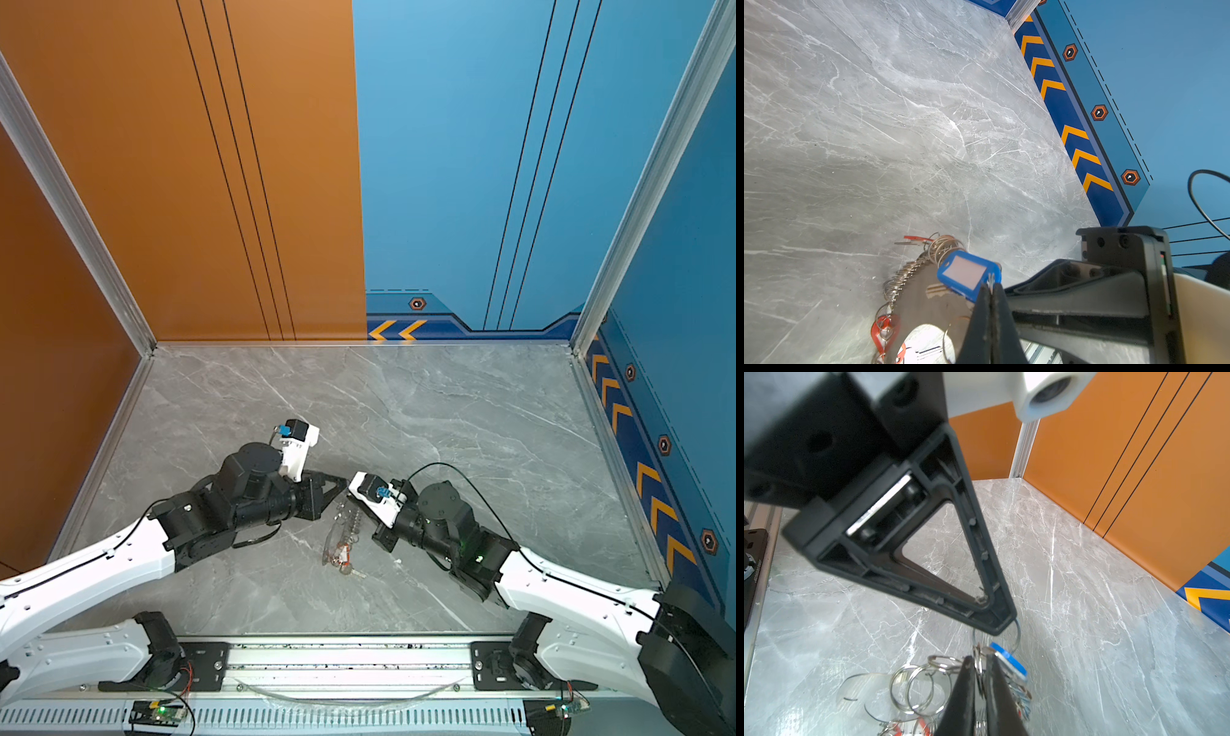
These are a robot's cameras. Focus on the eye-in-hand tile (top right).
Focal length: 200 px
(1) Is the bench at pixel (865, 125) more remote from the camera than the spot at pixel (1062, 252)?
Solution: No
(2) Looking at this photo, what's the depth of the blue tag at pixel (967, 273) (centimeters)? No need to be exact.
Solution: The range from the camera to the blue tag at pixel (967, 273) is 12 centimeters.
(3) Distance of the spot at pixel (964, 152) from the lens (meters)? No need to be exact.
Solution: The camera is separated from the spot at pixel (964, 152) by 0.37 meters.
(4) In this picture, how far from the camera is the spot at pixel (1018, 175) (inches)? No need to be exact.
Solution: The depth of the spot at pixel (1018, 175) is 17 inches.
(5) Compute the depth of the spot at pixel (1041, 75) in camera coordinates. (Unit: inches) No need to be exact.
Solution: The depth of the spot at pixel (1041, 75) is 27 inches.
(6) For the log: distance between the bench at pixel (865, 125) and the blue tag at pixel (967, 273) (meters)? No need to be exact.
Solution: The estimated distance from the blue tag at pixel (967, 273) to the bench at pixel (865, 125) is 0.25 meters.
